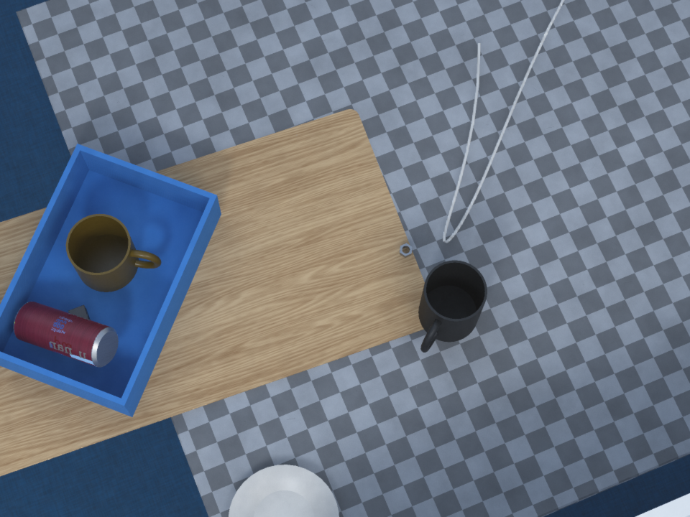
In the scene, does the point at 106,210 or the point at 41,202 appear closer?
the point at 106,210

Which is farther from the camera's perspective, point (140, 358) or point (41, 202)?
point (41, 202)

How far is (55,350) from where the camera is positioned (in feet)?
5.73

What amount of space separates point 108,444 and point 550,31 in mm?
1113

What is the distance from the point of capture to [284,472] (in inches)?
68.81

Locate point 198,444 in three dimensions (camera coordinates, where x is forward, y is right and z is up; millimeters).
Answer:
(1771, -189, -240)

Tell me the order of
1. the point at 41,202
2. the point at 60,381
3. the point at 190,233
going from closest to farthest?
the point at 60,381, the point at 190,233, the point at 41,202

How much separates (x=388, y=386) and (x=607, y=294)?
321 mm

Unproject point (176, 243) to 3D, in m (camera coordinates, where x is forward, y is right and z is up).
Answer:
(1.847, -0.227, 0.021)

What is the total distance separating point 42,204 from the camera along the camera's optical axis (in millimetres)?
2622

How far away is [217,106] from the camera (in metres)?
1.91

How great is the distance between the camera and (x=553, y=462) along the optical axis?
176.9 cm

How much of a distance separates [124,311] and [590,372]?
62.1 cm

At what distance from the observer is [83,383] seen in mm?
1788

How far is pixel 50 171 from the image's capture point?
2.64 meters

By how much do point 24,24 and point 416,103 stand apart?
22.42 inches

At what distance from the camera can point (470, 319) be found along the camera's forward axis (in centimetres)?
171.9
